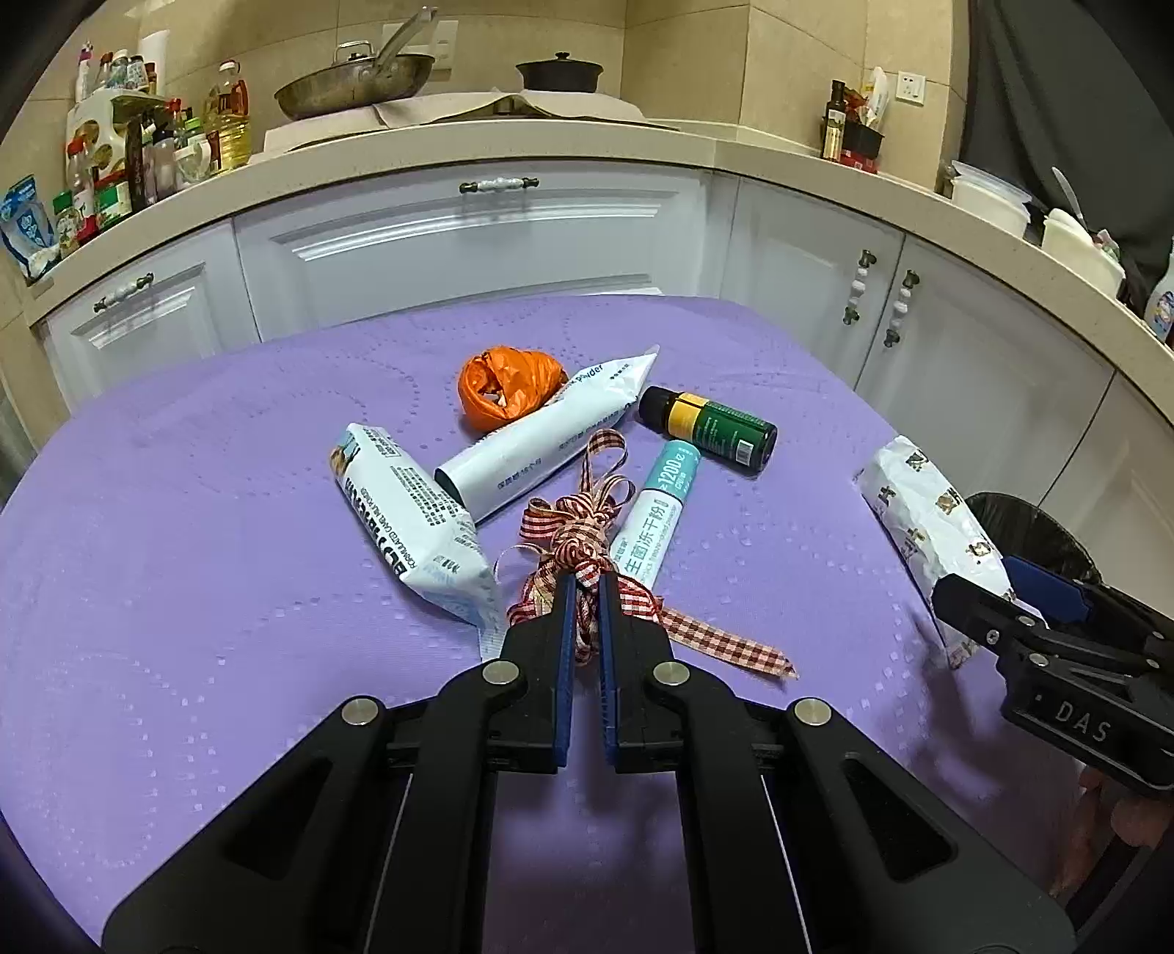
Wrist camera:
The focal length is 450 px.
* **the red-and-white checked ribbon depth from viewpoint:** 5.7 inches
* **the white tube at pixel 523,452_width:** 1.0 inches
